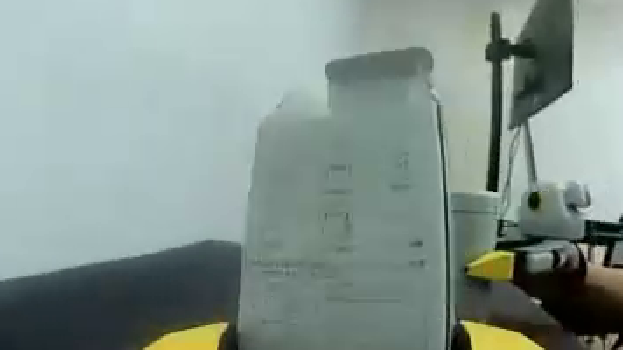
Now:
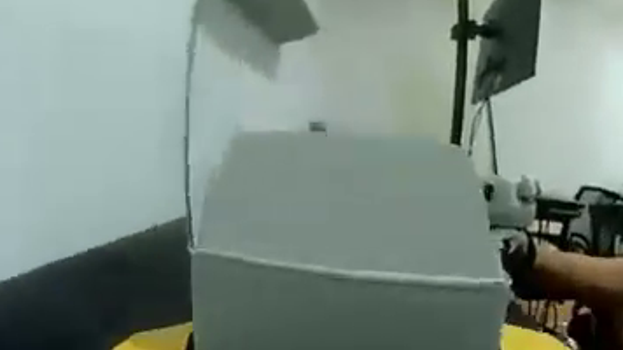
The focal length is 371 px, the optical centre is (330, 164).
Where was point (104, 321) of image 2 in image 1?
[112, 328]
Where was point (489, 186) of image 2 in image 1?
[534, 194]
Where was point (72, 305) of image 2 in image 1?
[82, 311]
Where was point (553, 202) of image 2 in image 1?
[597, 224]
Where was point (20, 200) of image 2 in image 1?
[39, 203]
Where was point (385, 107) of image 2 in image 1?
hidden
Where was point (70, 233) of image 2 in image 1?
[91, 245]
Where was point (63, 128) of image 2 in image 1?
[89, 136]
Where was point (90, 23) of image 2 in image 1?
[120, 35]
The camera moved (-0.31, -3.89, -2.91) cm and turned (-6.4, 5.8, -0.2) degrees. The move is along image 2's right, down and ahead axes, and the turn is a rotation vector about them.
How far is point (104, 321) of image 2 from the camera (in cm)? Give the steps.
Same point in image 1: (112, 328)
Lens distortion: too large to triangulate
Depth by eye ≈ 31.3 cm
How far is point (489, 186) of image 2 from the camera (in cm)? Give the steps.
Same point in image 1: (534, 194)
Lens distortion: too large to triangulate
Depth by eye ≈ 43.3 cm
